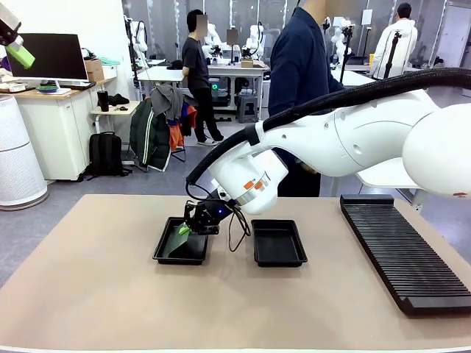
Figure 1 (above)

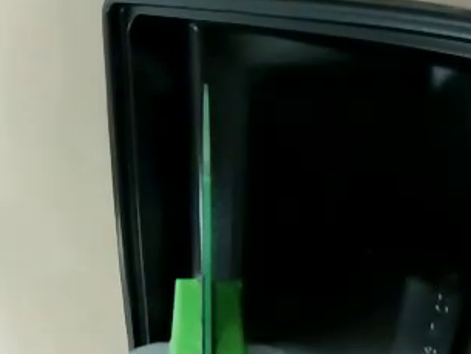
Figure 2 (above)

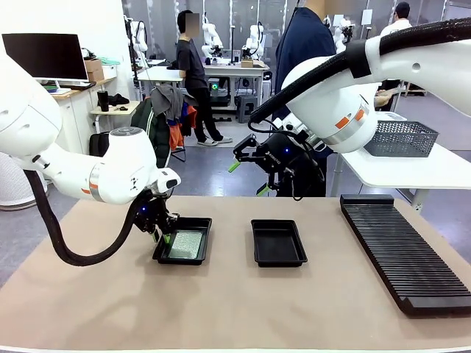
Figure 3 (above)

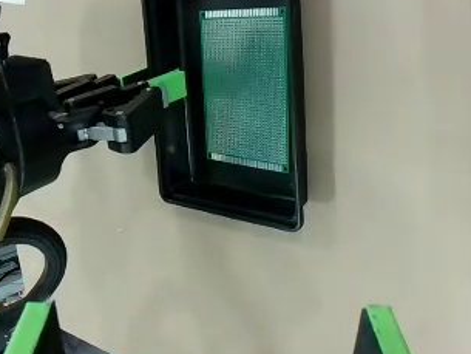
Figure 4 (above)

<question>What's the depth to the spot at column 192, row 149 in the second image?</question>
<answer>Approximately 20.4 cm.</answer>
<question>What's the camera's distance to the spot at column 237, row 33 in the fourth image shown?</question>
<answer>Approximately 40.0 cm.</answer>
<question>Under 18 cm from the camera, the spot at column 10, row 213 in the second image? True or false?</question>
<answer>False.</answer>
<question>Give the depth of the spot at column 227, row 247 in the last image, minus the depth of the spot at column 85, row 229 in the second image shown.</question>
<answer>16.9 cm.</answer>
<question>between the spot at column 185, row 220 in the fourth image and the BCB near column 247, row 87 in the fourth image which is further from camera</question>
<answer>The spot at column 185, row 220 in the fourth image.</answer>
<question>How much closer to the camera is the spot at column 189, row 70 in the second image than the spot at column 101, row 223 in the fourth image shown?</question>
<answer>37.8 cm.</answer>
